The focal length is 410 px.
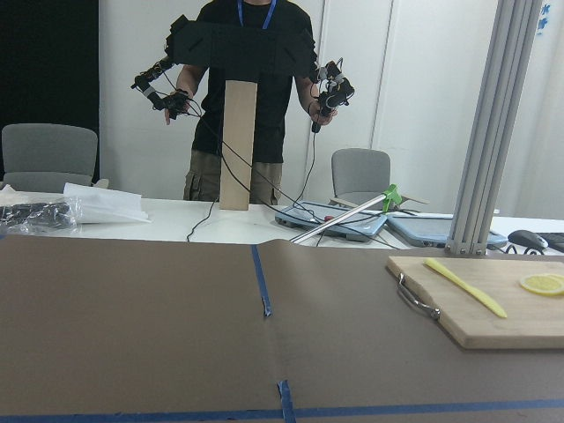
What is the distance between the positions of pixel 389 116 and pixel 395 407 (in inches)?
99.68

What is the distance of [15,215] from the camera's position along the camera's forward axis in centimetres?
89.4

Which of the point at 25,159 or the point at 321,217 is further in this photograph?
the point at 25,159

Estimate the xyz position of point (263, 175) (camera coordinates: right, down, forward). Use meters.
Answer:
(-0.075, -0.153, 1.651)

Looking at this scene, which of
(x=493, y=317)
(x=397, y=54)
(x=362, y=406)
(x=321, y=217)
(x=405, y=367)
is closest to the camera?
(x=362, y=406)

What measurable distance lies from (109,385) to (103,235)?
27.88 inches

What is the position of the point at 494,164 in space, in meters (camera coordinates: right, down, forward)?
(0.366, -0.085, 0.707)

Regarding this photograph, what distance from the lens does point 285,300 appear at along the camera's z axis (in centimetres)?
52.9

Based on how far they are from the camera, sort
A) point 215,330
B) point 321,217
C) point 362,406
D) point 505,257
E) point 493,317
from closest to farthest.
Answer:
point 362,406 < point 215,330 < point 493,317 < point 505,257 < point 321,217

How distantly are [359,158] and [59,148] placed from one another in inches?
63.38

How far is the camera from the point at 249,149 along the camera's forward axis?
4.142 feet

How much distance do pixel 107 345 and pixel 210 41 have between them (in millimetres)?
1001

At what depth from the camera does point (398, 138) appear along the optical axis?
8.959ft

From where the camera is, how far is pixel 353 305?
1.746 feet

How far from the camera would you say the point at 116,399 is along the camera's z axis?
33.6cm

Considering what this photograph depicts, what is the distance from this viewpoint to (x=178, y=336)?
430 mm

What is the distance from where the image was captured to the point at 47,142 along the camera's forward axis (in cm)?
209.5

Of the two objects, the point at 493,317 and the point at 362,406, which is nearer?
the point at 362,406

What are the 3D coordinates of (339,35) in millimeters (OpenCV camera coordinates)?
(349, -1086, 2497)

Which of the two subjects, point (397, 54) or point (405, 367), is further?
point (397, 54)

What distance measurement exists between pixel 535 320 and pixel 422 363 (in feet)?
0.611

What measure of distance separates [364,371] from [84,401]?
0.251m

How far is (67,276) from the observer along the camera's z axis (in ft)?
1.773
